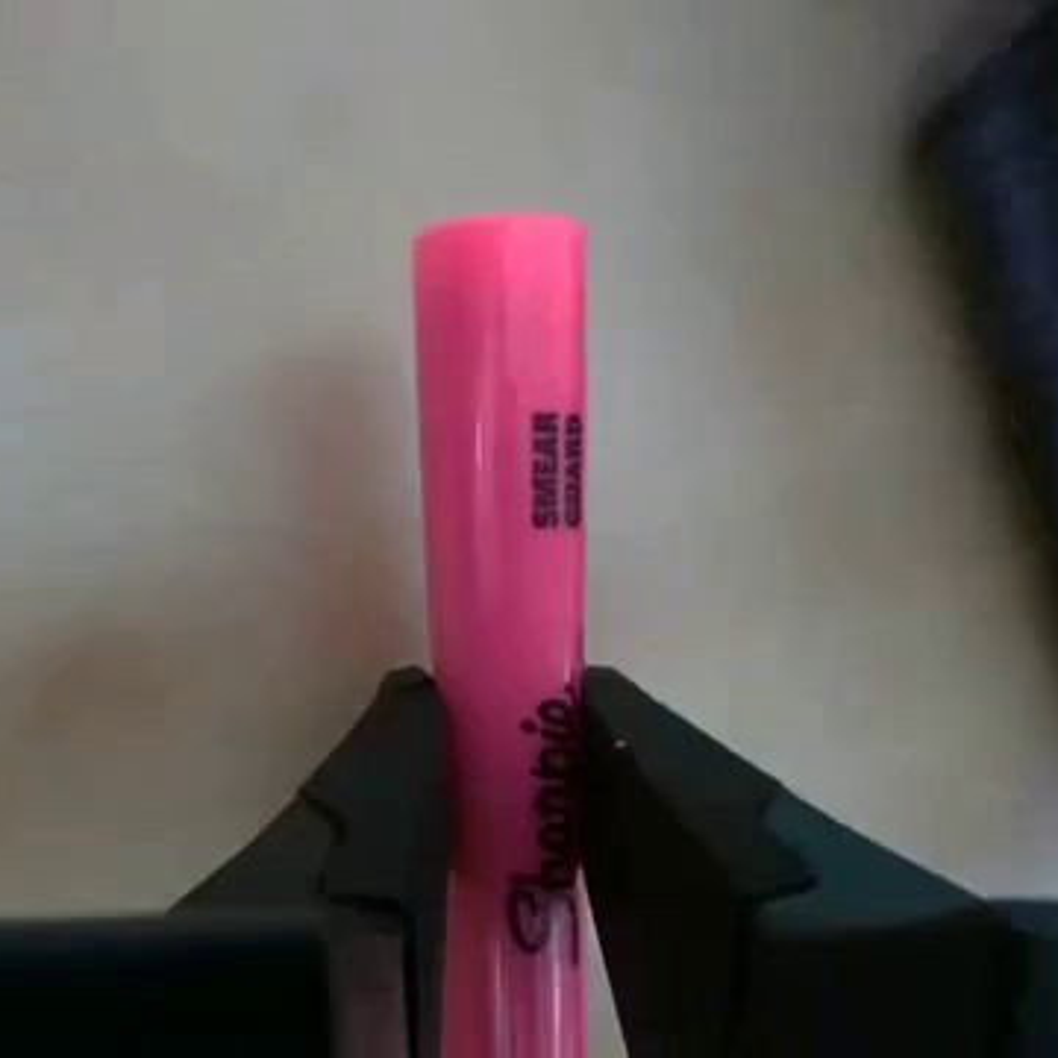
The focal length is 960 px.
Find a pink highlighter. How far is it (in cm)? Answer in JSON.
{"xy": [495, 263], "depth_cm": 8.3}
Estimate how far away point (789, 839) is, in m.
0.07
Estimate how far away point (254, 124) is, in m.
0.11
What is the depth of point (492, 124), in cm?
12.3
